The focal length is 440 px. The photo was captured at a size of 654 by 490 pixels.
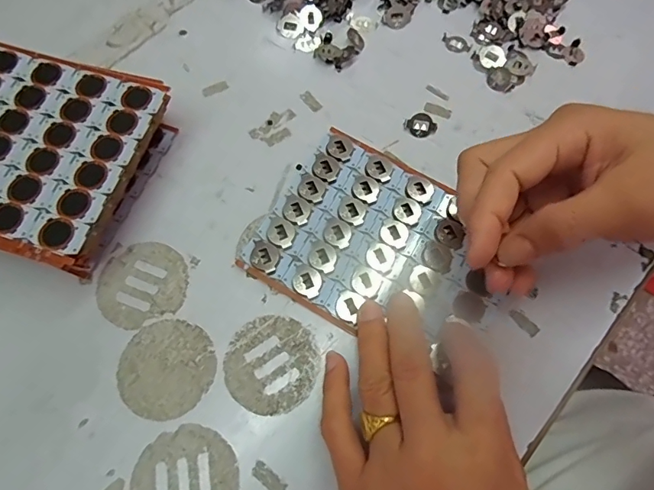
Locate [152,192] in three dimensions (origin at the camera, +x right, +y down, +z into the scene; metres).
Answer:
(-0.115, -0.035, 0.293)

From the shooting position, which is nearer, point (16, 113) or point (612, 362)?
point (16, 113)

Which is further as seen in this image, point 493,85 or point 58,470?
point 493,85

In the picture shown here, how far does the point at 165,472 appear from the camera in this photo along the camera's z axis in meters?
0.233

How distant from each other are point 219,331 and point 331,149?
138 millimetres

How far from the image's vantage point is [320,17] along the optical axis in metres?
0.344

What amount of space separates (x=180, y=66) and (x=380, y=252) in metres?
0.206

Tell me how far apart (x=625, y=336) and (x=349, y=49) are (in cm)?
105.5

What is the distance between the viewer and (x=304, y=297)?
0.264 metres

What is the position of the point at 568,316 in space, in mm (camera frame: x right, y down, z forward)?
(145, 43, 267)

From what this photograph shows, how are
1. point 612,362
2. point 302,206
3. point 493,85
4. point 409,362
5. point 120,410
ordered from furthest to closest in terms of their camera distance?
1. point 612,362
2. point 493,85
3. point 302,206
4. point 120,410
5. point 409,362

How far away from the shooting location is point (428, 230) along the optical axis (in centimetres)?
28.1

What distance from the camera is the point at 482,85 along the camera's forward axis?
32.9 centimetres

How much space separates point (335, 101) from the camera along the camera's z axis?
0.321 meters

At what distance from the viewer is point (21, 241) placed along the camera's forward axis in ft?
0.750

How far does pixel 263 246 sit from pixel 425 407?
0.132 metres

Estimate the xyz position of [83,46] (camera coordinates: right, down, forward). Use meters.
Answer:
(-0.185, -0.151, 0.337)

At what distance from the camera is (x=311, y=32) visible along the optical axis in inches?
13.47

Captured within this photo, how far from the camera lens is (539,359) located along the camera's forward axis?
0.839 feet

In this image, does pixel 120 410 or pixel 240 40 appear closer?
pixel 120 410

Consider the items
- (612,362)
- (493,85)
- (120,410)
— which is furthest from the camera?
(612,362)

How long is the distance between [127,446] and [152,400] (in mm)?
25

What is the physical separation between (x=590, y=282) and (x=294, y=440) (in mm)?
201
